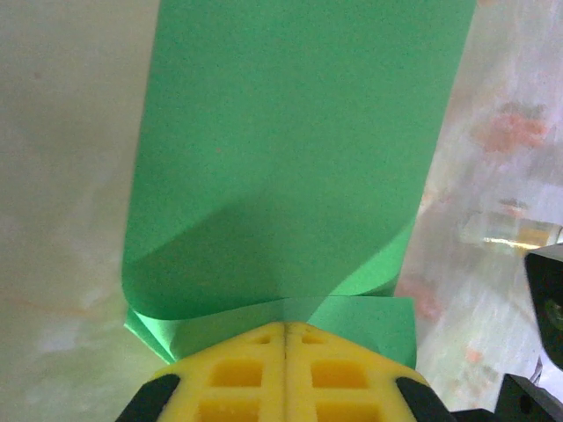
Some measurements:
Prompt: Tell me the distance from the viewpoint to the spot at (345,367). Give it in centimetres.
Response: 7

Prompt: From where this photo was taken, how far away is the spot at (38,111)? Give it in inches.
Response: 2

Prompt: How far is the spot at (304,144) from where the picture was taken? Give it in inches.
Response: 3

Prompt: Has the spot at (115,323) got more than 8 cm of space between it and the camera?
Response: nope

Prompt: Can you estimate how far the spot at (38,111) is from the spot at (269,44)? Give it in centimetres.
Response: 4

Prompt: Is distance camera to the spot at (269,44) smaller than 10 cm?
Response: yep

